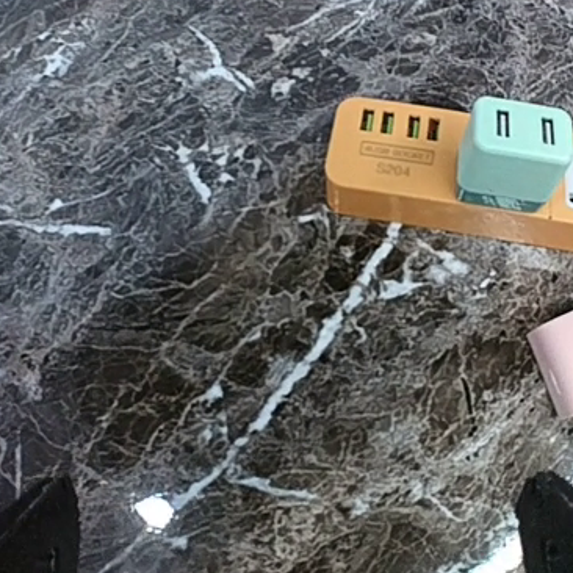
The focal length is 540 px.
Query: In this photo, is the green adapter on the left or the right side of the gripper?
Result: right
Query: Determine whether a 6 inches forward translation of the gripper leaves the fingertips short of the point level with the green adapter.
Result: Nope
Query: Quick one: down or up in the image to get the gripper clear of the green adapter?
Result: down
